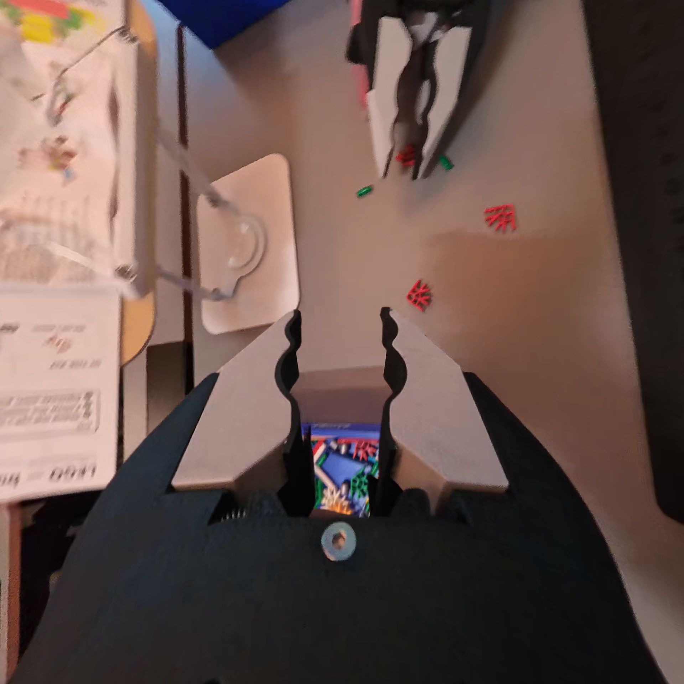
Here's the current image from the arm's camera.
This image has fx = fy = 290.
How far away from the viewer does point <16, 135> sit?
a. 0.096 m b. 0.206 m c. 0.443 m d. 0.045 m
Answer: b
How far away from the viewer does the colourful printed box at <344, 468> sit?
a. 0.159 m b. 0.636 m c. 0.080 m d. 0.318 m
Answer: d
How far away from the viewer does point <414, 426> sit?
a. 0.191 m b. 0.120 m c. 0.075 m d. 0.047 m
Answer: c
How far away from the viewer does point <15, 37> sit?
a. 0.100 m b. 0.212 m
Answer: b
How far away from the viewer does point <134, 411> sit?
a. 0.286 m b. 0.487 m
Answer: b
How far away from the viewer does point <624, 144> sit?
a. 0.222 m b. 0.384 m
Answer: a
